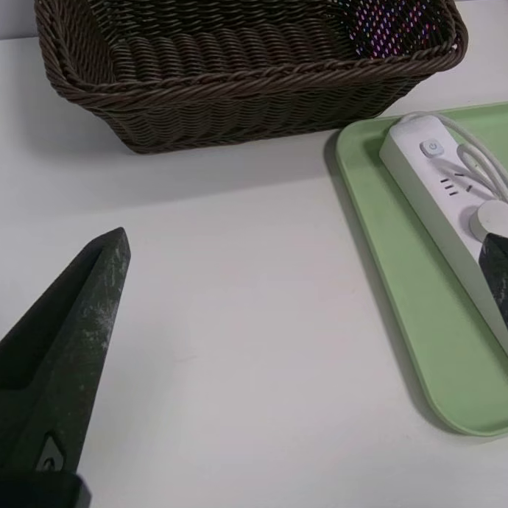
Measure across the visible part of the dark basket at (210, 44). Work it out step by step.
Real size ≈ 26.0 cm
Opposite edges: (46, 72), (434, 72)
Size in the image = 434 − 46 = 388 px
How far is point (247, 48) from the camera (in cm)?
45.1
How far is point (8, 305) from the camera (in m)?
0.33
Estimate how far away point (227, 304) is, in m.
0.34
